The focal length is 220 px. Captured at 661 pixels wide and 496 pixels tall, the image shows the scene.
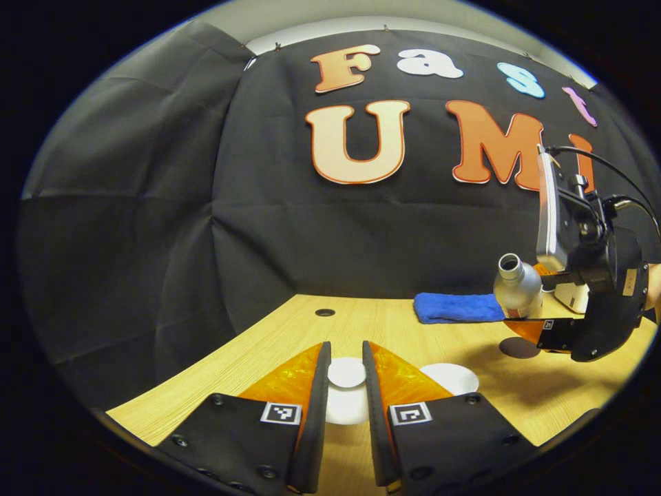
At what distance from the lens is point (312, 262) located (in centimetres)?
69.2

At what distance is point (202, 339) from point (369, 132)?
2.880 ft

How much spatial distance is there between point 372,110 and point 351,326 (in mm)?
698

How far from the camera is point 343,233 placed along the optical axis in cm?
65.3

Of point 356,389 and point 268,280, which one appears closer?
point 356,389

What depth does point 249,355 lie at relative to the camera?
1.098 feet

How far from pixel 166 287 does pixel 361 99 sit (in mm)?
838

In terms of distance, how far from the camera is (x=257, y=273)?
695 millimetres

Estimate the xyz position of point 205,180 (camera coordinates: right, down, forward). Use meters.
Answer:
(-0.398, -0.242, 0.589)

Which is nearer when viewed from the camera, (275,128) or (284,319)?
(284,319)

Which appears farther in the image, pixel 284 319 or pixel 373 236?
pixel 373 236

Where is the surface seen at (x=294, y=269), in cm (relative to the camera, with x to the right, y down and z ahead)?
(-11.8, 8.0, 70.8)

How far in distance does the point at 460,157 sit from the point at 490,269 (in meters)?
0.386

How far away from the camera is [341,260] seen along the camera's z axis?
673mm

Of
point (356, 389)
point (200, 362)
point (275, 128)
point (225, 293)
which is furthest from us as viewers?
point (225, 293)

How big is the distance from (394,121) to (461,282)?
1.924 ft

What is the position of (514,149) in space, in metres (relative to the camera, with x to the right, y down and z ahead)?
(0.533, -0.336, 0.410)

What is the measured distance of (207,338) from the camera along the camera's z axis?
567 mm

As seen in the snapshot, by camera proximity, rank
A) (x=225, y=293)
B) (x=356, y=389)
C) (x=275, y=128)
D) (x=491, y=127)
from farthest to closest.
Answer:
(x=225, y=293)
(x=275, y=128)
(x=491, y=127)
(x=356, y=389)

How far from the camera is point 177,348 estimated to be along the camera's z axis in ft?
1.442

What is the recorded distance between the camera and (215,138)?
592 millimetres

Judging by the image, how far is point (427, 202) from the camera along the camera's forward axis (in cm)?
56.3

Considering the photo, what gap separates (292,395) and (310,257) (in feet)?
2.018
